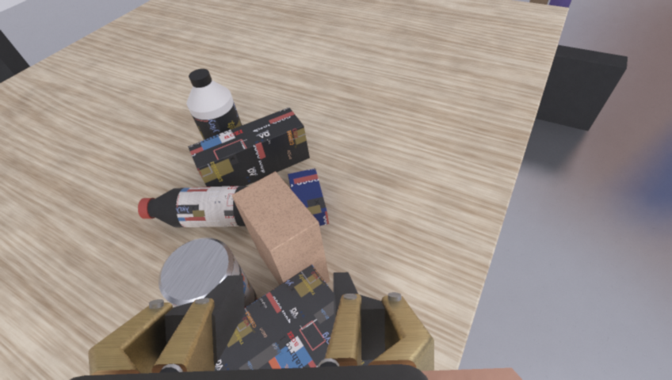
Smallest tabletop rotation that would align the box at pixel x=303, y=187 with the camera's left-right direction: 77°
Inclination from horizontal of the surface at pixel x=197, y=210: 46°
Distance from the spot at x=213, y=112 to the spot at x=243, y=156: 85 millimetres
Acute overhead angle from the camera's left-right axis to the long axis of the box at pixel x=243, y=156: 29°
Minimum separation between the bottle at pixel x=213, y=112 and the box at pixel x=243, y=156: 23 millimetres
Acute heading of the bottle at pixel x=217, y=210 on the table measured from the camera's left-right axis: 2°
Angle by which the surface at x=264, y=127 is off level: 0°
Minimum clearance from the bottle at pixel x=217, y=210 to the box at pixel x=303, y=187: 52 millimetres
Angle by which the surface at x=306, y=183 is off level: 0°
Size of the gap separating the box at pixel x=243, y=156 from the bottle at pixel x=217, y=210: 6 millimetres
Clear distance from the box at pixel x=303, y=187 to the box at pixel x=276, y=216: 10 millimetres
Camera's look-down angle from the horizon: 50°
